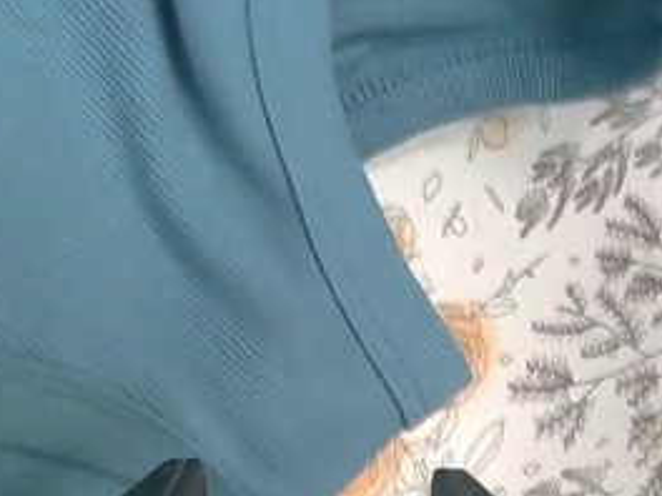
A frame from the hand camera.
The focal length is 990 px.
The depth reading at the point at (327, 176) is 20.6 cm.
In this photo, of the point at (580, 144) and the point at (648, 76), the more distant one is the point at (580, 144).
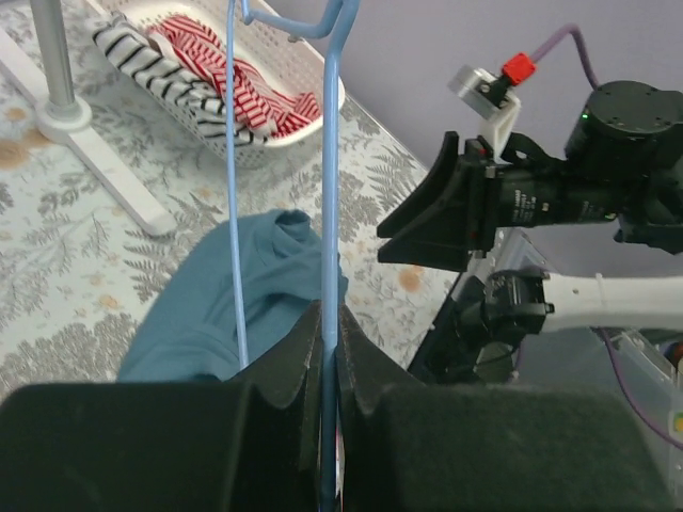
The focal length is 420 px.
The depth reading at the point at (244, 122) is 48.3 cm.
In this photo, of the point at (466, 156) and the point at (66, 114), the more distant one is the point at (66, 114).
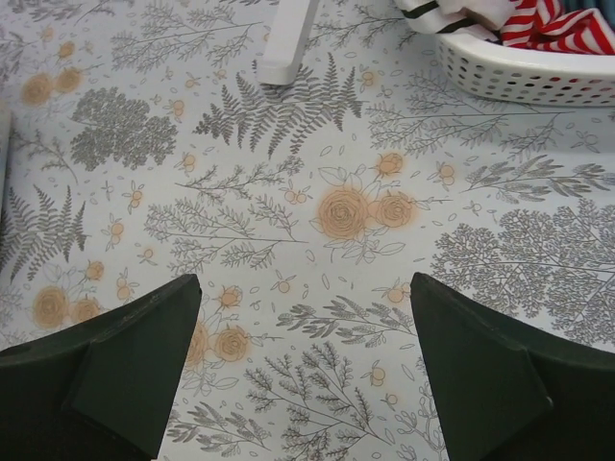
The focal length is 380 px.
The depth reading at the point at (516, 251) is 27.8 cm.
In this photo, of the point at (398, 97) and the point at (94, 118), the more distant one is the point at (94, 118).
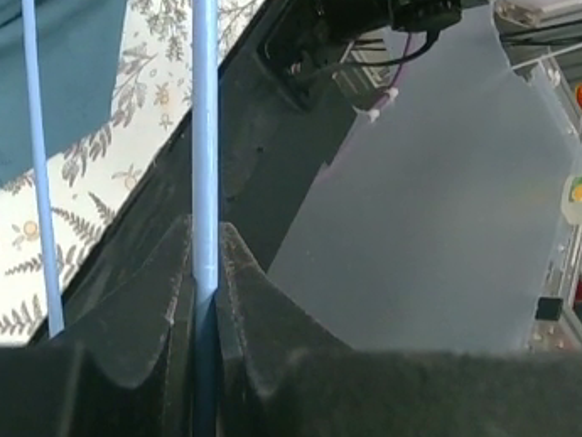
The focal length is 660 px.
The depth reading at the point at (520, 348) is 77.8 cm.
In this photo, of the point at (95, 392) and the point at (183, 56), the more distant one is the point at (183, 56).
